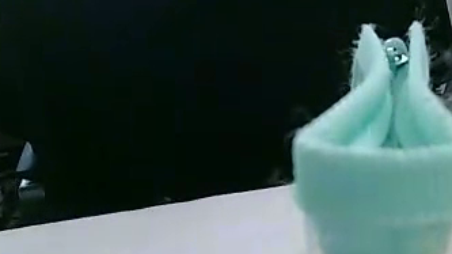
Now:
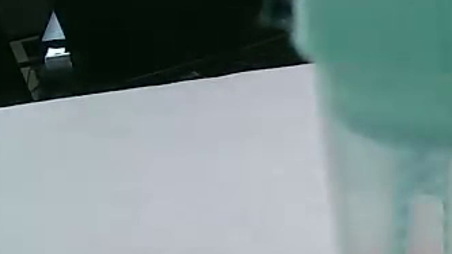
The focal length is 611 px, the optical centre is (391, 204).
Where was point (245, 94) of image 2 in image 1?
[218, 216]
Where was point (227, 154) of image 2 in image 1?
out of view
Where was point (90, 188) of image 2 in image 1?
out of view
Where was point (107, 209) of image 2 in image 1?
out of view
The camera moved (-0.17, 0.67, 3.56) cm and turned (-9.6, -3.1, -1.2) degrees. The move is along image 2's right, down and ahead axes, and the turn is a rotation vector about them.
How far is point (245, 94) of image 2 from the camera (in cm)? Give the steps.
In image 1: (218, 216)
Lens distortion: small
Without the rotation = (218, 216) rotated by (9.6, 3.1, 1.2) degrees = (252, 110)
Shift in y = 110 - 94 = 16 px
Pixels from centre = 110 - 204 = -94 px
Depth = (focal length * move down - pixels from centre * move ahead) / shift = (611 * 0.67 - (-94) * 3.56) / 16 = (409.37 - (-334.64)) / 16 = 744.01 / 16 = 46.5 cm
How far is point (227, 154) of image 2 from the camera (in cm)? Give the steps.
In image 1: out of view, so can't triangulate
Depth: about 41.4 cm
